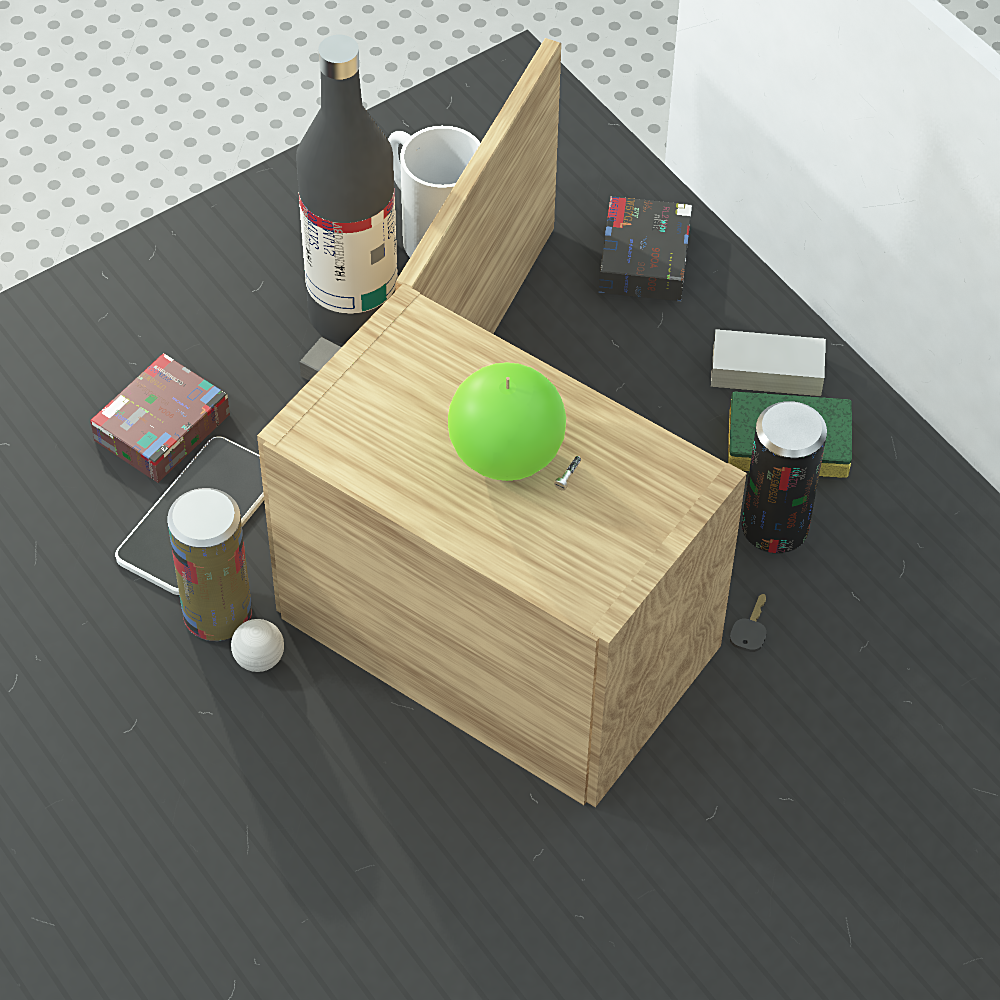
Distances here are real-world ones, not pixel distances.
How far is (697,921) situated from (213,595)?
42.9cm

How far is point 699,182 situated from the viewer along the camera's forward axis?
2.631 meters

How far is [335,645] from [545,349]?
34.0cm

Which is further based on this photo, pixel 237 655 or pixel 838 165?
pixel 838 165

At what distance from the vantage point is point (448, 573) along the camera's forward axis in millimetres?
1759

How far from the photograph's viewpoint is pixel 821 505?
6.698 feet

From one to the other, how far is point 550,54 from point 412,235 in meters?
0.222

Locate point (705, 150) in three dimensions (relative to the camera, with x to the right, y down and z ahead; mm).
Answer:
(207, -353, 2588)

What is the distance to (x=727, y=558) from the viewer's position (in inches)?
72.90

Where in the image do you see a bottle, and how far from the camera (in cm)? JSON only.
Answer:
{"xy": [345, 201], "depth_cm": 199.1}

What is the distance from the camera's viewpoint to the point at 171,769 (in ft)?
6.217

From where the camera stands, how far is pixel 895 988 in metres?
1.798

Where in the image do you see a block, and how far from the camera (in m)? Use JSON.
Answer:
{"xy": [768, 362], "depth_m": 2.096}

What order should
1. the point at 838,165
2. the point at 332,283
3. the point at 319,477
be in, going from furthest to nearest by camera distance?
the point at 838,165
the point at 332,283
the point at 319,477

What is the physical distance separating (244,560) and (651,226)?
500mm

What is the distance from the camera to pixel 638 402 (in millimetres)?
2100

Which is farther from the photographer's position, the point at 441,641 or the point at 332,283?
the point at 332,283

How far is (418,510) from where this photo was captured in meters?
1.761

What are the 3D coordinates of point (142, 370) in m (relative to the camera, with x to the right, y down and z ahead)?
(-0.295, -0.107, 2.115)
